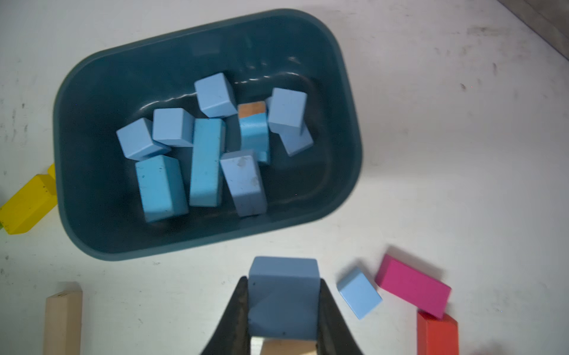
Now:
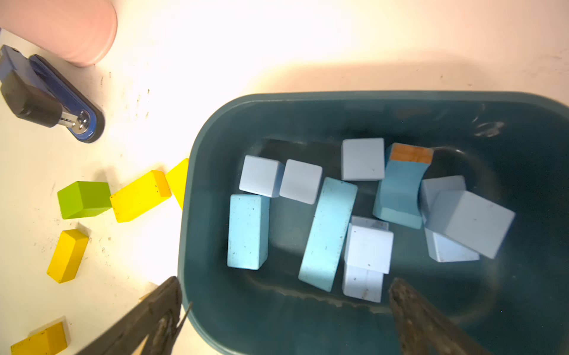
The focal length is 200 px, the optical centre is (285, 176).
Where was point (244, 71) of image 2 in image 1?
hidden
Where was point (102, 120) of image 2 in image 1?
out of view
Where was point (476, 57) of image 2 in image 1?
hidden
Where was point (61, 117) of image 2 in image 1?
out of view
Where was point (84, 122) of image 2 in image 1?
out of view
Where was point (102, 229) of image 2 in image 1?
out of view
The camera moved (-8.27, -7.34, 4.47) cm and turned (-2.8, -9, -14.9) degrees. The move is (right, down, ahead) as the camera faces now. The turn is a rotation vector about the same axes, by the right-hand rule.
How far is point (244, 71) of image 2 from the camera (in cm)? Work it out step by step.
In image 1: hidden, so can't triangulate
Depth by eye ≈ 21.5 cm
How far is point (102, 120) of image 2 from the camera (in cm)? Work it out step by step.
In image 1: out of view, so can't triangulate
Depth by eye ≈ 24.3 cm
